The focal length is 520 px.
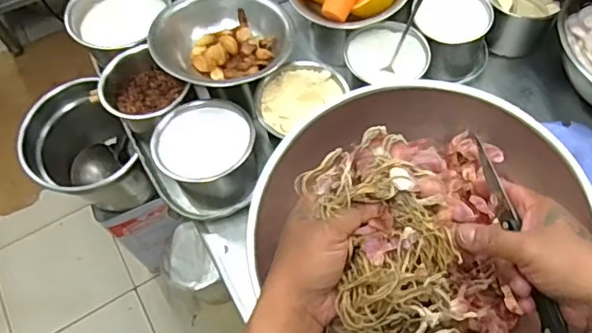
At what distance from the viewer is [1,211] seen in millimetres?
1666

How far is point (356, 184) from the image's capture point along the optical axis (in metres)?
0.397

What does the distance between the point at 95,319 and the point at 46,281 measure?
189 mm

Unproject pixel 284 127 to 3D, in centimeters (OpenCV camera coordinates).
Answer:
(-1.0, -4.3, 56.0)

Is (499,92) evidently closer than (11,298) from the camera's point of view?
Yes

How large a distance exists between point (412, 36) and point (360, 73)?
77 millimetres

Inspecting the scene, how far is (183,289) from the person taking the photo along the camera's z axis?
129.2 cm

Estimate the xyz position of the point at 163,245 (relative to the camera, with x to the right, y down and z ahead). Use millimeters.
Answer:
(-301, 182, 1280)

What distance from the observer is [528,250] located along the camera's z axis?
35.3 cm

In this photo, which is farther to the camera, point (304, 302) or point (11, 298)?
point (11, 298)

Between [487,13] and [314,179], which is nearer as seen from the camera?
[314,179]

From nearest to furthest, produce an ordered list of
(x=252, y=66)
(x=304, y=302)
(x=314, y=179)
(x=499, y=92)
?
(x=304, y=302) < (x=314, y=179) < (x=252, y=66) < (x=499, y=92)

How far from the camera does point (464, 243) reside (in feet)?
1.282

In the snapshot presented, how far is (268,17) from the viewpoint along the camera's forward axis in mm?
590

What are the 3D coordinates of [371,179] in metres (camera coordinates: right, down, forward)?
(0.060, 0.010, 0.398)

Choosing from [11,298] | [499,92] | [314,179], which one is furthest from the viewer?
[11,298]

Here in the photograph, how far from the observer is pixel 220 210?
0.585 meters

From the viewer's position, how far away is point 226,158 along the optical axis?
0.573 m

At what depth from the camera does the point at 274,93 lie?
57.6cm

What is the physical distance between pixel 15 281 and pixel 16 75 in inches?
31.57

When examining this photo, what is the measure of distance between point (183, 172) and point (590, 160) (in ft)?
1.422

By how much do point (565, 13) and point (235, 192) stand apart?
456mm

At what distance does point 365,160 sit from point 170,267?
0.960m
